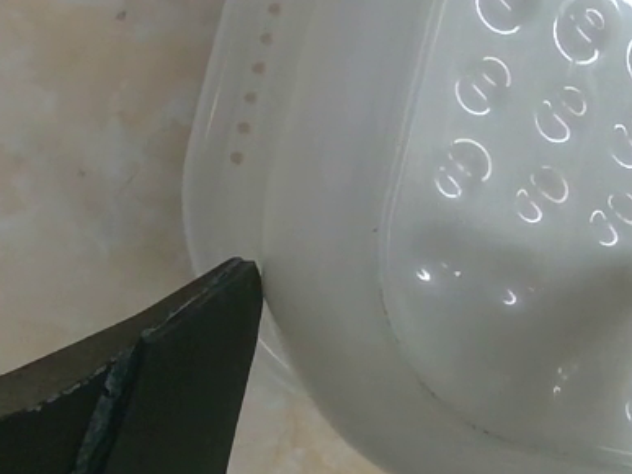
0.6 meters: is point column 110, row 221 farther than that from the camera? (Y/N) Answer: N
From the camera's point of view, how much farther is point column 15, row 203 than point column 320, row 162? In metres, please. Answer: approximately 0.147 meters
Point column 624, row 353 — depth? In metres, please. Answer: approximately 0.146 meters
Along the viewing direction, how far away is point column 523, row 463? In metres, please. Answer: approximately 0.144 meters
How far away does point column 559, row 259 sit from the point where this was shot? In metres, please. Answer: approximately 0.141 meters
